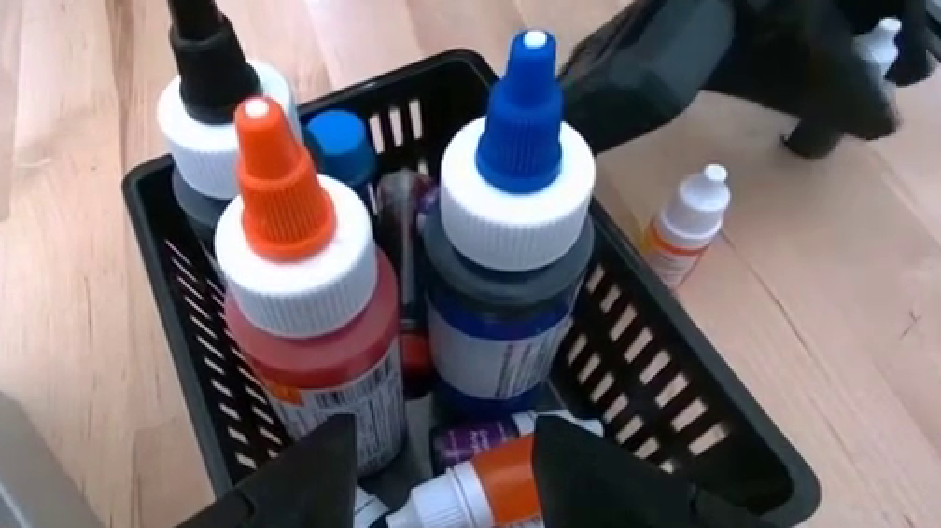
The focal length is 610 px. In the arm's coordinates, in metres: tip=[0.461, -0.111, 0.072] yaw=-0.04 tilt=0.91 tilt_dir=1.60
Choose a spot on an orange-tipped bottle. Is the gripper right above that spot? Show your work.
Orange-tipped bottle: at (310, 280)
Where the gripper would land: (450, 513)
Error right in the image ~ -0.021 m
Error up in the image ~ 0.018 m
Image right, in the arm's axes = (cos(yaw), sin(yaw)) = (cos(-0.04), sin(-0.04)) = (0.999, -0.040)
Image up, in the arm's axes = (-sin(yaw), cos(yaw)) = (0.040, 0.999)
Move = error right * image right + error up * image up = -0.021 * (0.999, -0.040) + 0.018 * (0.040, 0.999) = (-0.020, 0.019) m
Goal = tip + move = (0.461, -0.111) + (-0.020, 0.019) = (0.441, -0.092) m
Distance to move = sqrt((-0.020)**2 + 0.019**2) = 0.028 m
Lined up (within 0.02 m)? 0.028 >= 0.02, so no
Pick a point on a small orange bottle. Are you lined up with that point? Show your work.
Small orange bottle: at (482, 497)
Where the gripper would land: (450, 513)
Error right in the image ~ 0.008 m
Error up in the image ~ 0.003 m
Image right, in the arm's axes = (cos(yaw), sin(yaw)) = (cos(-0.04), sin(-0.04)) = (0.999, -0.040)
Image up, in the arm's axes = (-sin(yaw), cos(yaw)) = (0.040, 0.999)
Move = error right * image right + error up * image up = 0.008 * (0.999, -0.040) + 0.003 * (0.040, 0.999) = (0.008, 0.003) m
Goal = tip + move = (0.461, -0.111) + (0.008, 0.003) = (0.469, -0.108) m
Distance to move = sqrt(0.008**2 + 0.003**2) = 0.009 m
Lined up (within 0.02 m)? 0.009 < 0.02, so yes
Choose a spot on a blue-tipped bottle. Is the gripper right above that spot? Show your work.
Blue-tipped bottle: at (510, 241)
Where the gripper would land: (450, 513)
Error right in the image ~ 0.012 m
Error up in the image ~ 0.028 m
Image right, in the arm's axes = (cos(yaw), sin(yaw)) = (cos(-0.04), sin(-0.04)) = (0.999, -0.040)
Image up, in the arm's axes = (-sin(yaw), cos(yaw)) = (0.040, 0.999)
Move = error right * image right + error up * image up = 0.012 * (0.999, -0.040) + 0.028 * (0.040, 0.999) = (0.013, 0.027) m
Goal = tip + move = (0.461, -0.111) + (0.013, 0.027) = (0.474, -0.084) m
Distance to move = sqrt(0.013**2 + 0.027**2) = 0.030 m
Lined up (within 0.02 m)? 0.030 >= 0.02, so no
